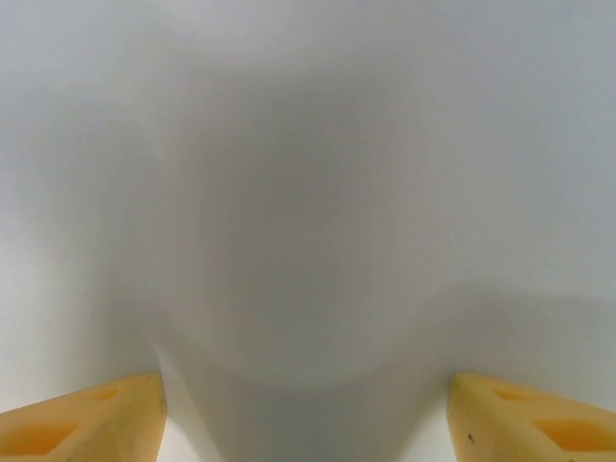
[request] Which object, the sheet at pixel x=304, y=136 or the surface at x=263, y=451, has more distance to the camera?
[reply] surface at x=263, y=451
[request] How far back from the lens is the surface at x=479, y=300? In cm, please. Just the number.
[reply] 8.5
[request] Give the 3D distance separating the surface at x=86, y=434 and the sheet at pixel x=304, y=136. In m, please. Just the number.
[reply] 0.060
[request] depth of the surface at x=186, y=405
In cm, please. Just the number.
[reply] 9.3
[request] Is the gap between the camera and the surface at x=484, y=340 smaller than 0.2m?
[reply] yes
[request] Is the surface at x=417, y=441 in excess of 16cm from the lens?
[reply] no
